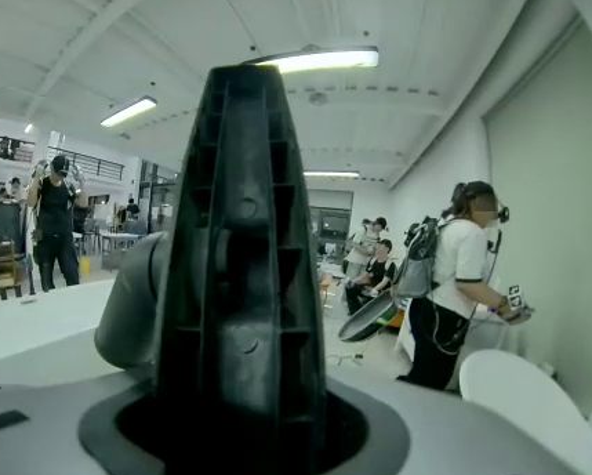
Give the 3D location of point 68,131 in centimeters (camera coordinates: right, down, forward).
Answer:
(-431.6, -229.2, 237.9)

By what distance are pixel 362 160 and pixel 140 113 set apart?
4.216m

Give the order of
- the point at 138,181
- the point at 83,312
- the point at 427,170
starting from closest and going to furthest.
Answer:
1. the point at 83,312
2. the point at 427,170
3. the point at 138,181

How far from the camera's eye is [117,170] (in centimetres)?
450.5

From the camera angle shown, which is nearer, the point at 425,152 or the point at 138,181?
the point at 425,152

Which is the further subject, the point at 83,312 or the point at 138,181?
the point at 138,181

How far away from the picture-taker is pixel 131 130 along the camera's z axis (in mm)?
2974

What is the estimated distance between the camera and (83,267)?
8.999 ft

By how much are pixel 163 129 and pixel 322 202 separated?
3.893m

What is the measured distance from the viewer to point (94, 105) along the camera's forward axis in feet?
6.490

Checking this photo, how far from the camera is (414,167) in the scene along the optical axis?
3.905m

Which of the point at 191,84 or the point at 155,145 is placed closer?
the point at 191,84

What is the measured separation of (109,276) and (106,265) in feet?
1.866

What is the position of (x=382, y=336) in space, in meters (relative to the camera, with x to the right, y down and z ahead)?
(1.139, 1.210, 2.476)

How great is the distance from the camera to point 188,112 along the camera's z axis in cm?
273.5

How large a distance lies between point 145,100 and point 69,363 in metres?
2.715

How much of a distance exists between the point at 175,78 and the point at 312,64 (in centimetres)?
166.6

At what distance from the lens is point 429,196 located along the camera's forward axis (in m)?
3.150

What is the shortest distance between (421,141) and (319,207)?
8.887 feet

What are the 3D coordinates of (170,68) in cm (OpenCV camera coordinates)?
(-129.7, -198.8, 174.7)

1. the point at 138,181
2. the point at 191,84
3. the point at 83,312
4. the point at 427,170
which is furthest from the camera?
the point at 138,181

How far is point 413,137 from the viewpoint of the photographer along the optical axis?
3.320 metres

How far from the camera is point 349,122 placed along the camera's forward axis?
3.146 meters
